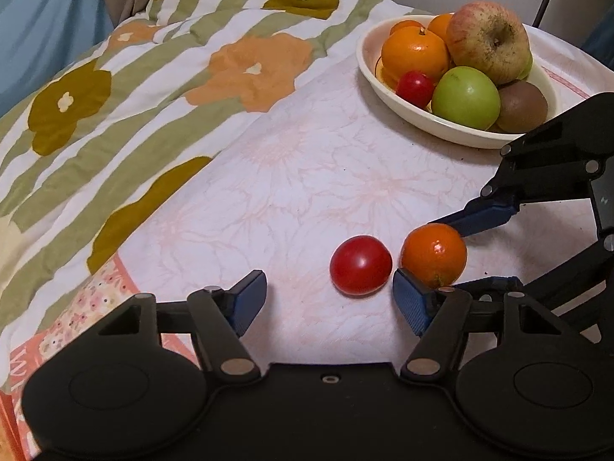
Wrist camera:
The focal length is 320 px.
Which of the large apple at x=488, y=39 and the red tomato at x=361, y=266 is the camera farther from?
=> large apple
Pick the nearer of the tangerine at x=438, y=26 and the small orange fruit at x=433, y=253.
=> small orange fruit
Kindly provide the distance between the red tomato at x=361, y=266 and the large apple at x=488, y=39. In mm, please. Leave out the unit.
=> 189
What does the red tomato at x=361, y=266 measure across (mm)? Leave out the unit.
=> 33
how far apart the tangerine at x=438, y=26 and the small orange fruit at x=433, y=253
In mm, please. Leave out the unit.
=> 236
